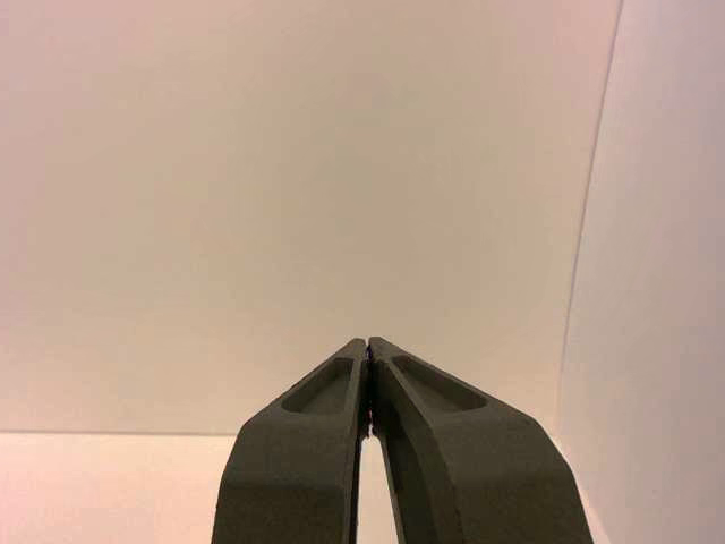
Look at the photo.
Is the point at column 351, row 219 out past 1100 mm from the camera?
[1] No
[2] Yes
[1]

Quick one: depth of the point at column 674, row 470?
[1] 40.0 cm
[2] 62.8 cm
[1]

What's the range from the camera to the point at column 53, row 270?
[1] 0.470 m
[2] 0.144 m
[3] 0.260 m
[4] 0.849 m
[1]

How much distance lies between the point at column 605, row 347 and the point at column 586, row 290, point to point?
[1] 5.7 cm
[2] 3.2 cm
[1]

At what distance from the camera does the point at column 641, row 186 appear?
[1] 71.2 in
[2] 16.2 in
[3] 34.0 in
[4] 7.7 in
[2]

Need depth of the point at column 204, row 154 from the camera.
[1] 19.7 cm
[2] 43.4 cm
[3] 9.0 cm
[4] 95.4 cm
[2]

